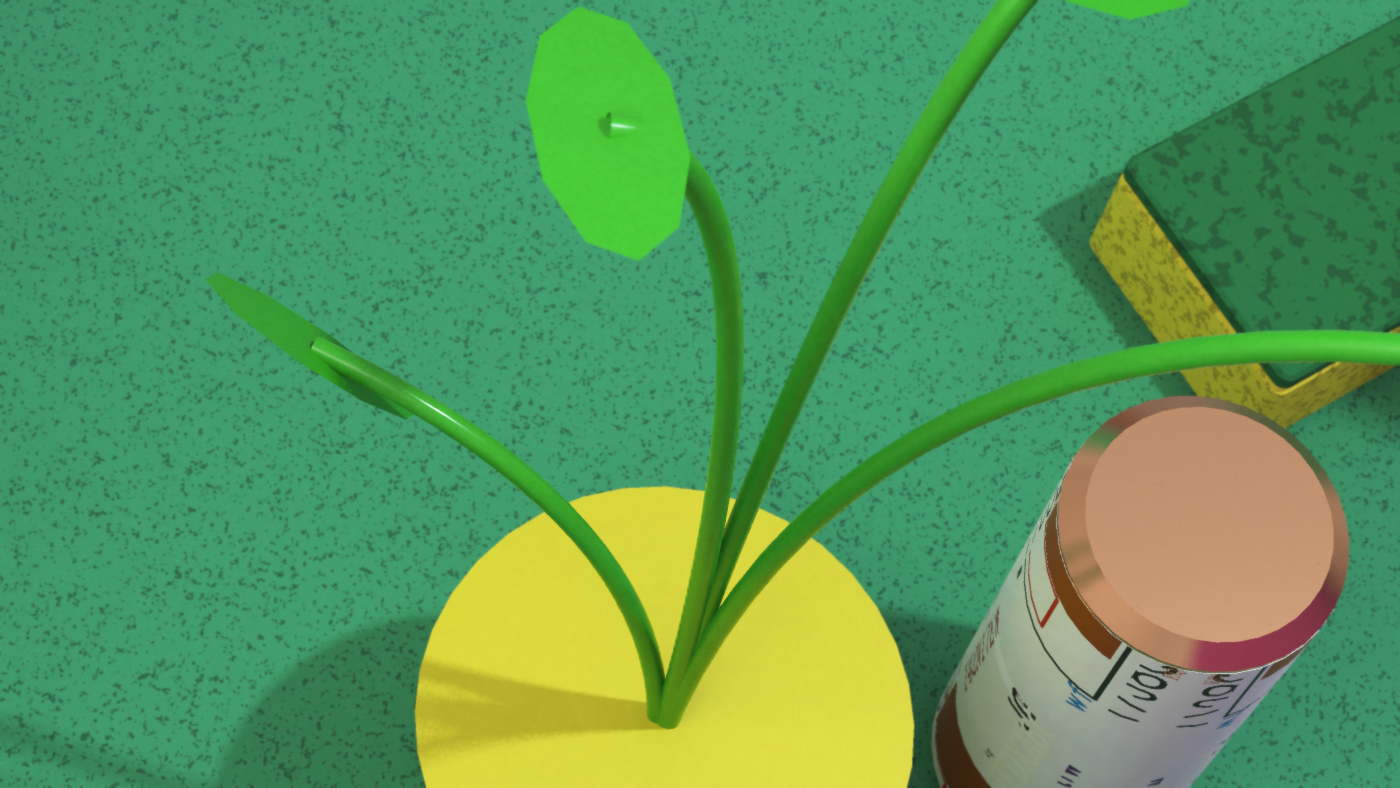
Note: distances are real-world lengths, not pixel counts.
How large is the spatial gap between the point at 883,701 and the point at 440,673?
0.083m

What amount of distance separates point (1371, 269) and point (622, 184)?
1.166ft

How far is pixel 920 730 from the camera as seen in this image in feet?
2.289

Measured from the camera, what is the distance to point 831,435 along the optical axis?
28.50 inches

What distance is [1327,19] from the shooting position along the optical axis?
2.574 ft

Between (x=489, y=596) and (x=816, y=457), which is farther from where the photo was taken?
(x=816, y=457)

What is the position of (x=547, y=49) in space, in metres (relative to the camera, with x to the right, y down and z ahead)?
(-0.019, -0.043, 0.410)

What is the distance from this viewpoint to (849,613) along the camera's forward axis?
2.023ft

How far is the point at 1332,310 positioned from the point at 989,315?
7.9cm

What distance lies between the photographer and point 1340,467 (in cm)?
73.5

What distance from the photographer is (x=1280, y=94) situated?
727 mm

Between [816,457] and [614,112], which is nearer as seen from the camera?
[614,112]

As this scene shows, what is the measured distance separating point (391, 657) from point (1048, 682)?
155 millimetres

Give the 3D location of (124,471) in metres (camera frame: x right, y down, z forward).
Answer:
(-0.124, 0.017, 0.701)

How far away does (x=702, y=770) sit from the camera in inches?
23.64

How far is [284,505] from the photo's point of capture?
0.702 m

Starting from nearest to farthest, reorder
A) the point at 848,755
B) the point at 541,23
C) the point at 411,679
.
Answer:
the point at 848,755
the point at 411,679
the point at 541,23

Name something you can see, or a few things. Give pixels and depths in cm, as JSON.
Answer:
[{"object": "can", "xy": [1147, 605], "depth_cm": 56.9}]
